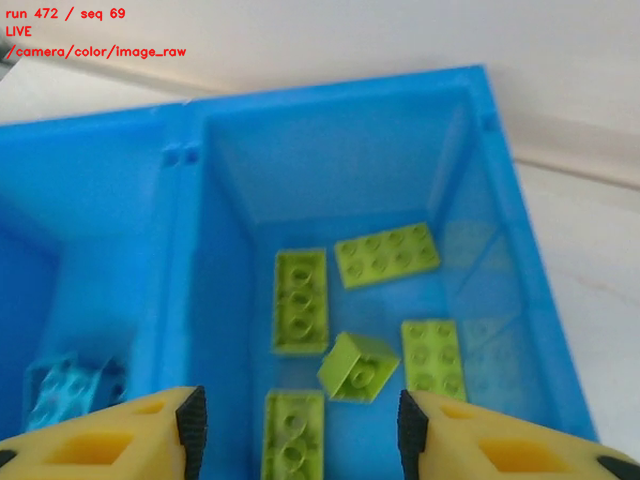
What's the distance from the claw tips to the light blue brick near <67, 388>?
approximately 19.3 cm

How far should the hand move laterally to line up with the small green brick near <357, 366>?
right 3.2 cm

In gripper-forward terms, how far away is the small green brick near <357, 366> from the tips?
approximately 11.4 cm

